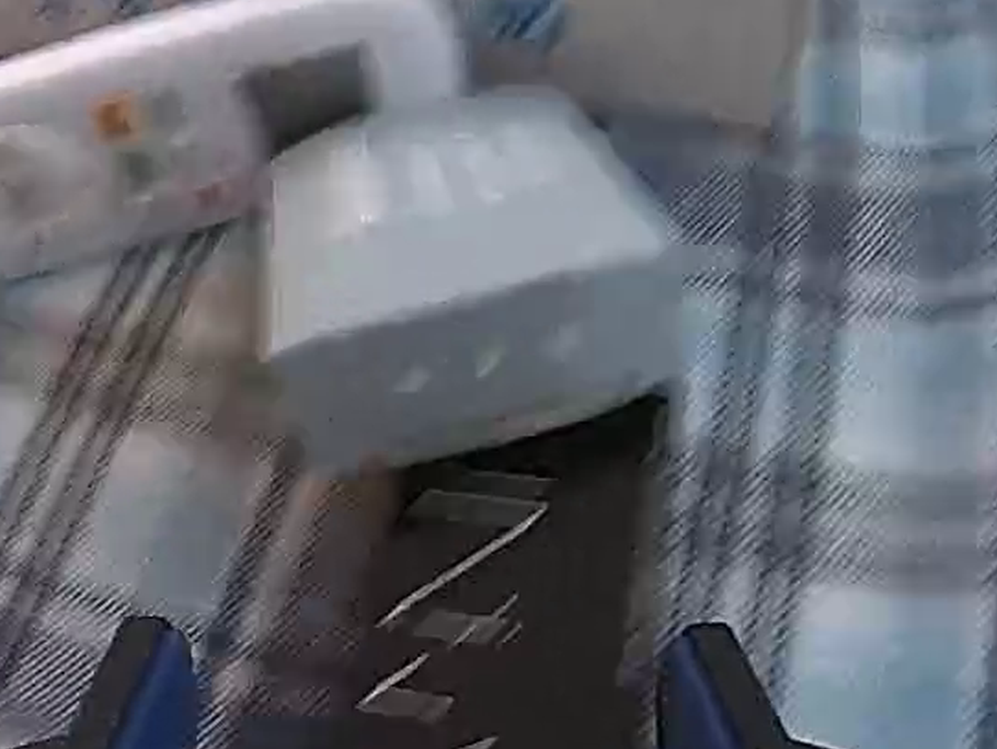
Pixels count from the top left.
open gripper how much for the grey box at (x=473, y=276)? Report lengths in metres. 0.05
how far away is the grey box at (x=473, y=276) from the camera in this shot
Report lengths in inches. 5
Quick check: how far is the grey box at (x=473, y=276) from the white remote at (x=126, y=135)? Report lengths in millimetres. 71
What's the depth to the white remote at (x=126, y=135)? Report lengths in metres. 0.17
